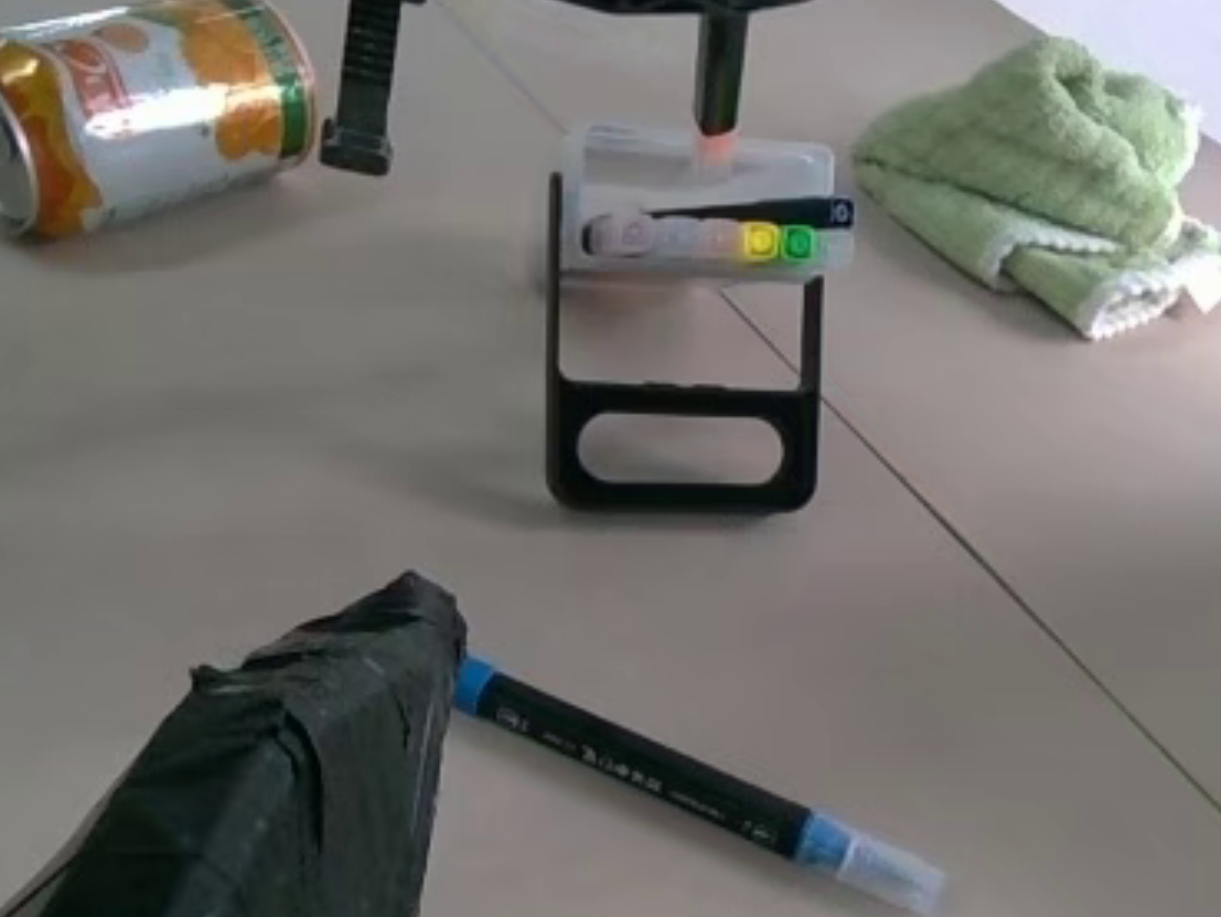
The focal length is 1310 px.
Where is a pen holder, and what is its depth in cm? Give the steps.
Pixel: (643, 213)
Opposite edges: (690, 510), (703, 165)
Size in pixels = √((703 - 690)² + (510 - 165)²) = 345 px
True size ≈ 8.8 cm
Depth = focal length · true size / size in pixels = 1310 · 8.8 / 345 = 33.4 cm
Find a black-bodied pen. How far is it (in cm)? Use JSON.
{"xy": [746, 809], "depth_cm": 27.5}
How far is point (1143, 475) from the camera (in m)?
0.423
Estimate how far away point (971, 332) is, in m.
0.469
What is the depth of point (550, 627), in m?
0.312
